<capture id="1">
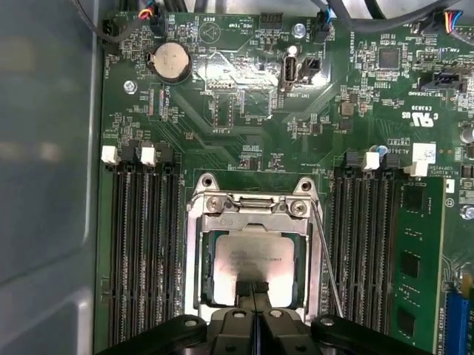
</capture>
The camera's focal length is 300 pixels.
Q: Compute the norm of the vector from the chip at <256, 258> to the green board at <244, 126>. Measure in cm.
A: 7.4
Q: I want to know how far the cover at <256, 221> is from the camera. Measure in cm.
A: 16.0
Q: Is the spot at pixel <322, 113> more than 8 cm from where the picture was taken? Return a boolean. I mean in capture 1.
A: true
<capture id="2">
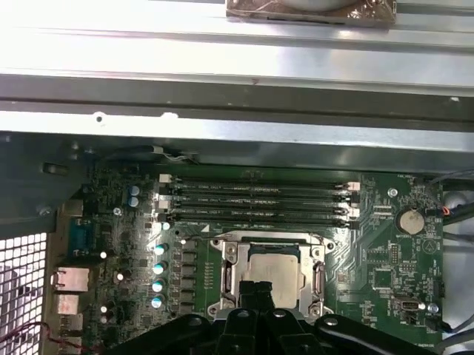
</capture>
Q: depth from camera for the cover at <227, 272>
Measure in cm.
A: 23.4
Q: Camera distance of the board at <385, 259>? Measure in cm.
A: 24.2
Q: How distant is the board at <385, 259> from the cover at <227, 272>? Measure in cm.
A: 13.1
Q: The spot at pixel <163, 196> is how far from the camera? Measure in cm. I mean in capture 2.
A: 22.5
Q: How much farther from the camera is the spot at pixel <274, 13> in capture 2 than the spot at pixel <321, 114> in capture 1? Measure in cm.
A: 10.2
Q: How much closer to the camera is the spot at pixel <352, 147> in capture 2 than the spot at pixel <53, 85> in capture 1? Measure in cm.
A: 2.9
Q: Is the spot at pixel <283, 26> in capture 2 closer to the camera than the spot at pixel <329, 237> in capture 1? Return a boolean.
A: false
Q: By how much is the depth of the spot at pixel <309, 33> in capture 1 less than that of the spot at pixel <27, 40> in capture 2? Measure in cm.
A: 10.5
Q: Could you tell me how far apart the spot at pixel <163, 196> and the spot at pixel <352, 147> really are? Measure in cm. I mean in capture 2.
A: 15.9
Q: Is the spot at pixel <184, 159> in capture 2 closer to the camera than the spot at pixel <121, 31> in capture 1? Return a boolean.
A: false
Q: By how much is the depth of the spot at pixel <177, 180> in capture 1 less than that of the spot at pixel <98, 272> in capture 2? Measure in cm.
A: 6.4
